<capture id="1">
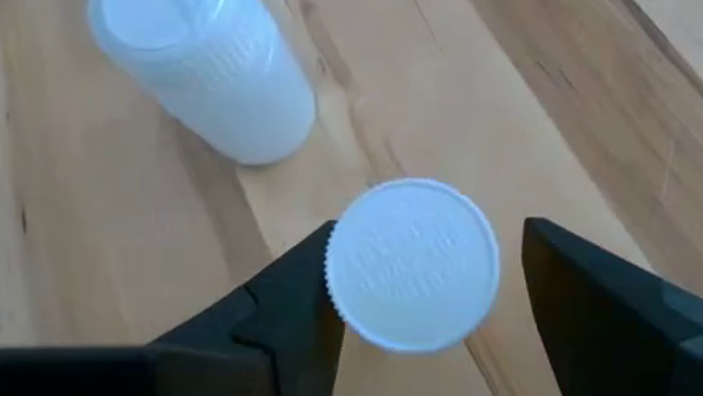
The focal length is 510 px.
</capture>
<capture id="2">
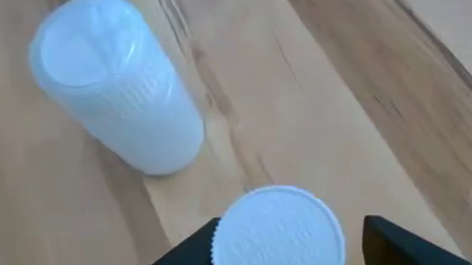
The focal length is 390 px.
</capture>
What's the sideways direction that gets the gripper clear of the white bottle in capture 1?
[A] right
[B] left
A
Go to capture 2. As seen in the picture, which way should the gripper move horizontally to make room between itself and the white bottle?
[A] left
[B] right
B
